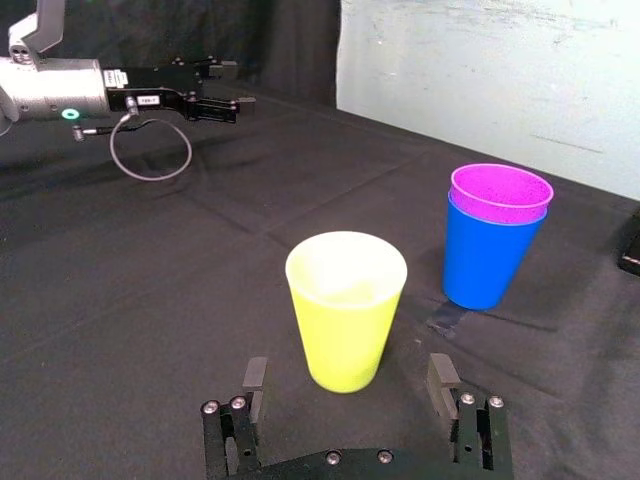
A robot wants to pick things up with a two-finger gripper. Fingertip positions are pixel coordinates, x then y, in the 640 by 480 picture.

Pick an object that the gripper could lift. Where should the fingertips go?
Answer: [[270, 303], [418, 310]]

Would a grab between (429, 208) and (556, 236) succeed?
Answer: Yes

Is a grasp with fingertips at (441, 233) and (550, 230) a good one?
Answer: Yes

